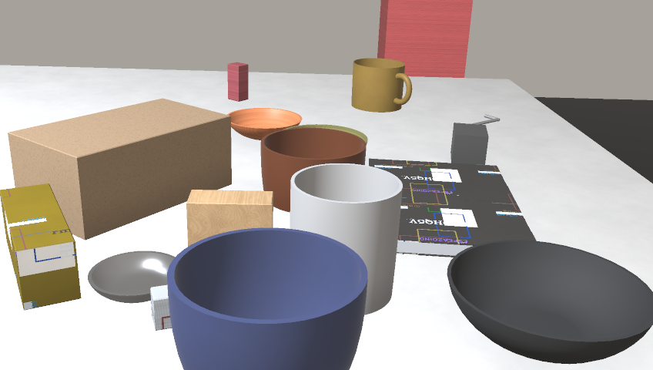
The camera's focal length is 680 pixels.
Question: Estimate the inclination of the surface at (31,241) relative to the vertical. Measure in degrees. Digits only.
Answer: 90

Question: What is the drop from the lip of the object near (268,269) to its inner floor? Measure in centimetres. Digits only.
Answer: 8.6

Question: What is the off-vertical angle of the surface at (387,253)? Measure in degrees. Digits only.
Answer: 1

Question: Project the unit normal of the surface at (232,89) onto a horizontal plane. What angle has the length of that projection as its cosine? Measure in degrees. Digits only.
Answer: 0

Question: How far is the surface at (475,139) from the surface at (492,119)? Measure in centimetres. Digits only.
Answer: 24.9

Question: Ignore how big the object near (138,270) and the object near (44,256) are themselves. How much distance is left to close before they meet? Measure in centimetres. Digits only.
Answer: 0.7

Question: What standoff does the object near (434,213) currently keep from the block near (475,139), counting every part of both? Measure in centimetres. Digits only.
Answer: 3.0

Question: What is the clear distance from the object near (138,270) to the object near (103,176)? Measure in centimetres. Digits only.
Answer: 7.9

